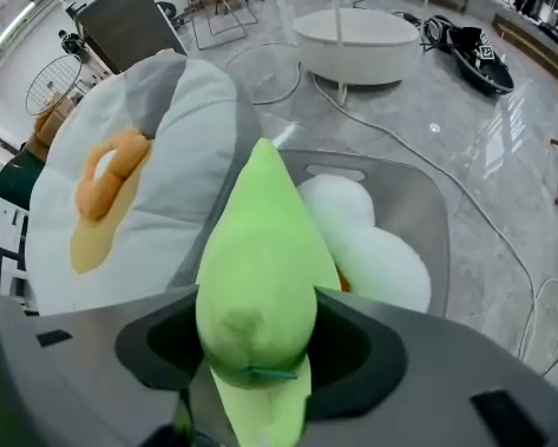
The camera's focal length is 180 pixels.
1. Using depth, how far is point column 165, row 176 from point column 162, row 231? Measure in cm.
~9.4 centimeters
2. Based on this photo, what's the distance between point column 383, row 53 and point column 343, row 70? Measure in cm.
Somewhere around 13.1 centimeters.
3. how far away is point column 198, row 105 from point column 354, row 172
Measure in cm.
That's roughly 32.6 centimeters.
4. What is the distance between the camera and point column 198, row 105? Measure in cm.
Estimated at 29.1 centimeters.
5. Hey, which is nearer the camera, point column 383, row 53 or point column 354, row 172?
Closer: point column 354, row 172
6. Which is the more faraway one, point column 165, row 176 or point column 343, row 70?
Point column 343, row 70.
7. From this vantage point, how far off is point column 162, row 231? Measure in cm.
It's about 25.5 centimeters away.
8. How far off is point column 401, row 59 from whoever took this picture? Measure in cm.
35.4 centimeters.
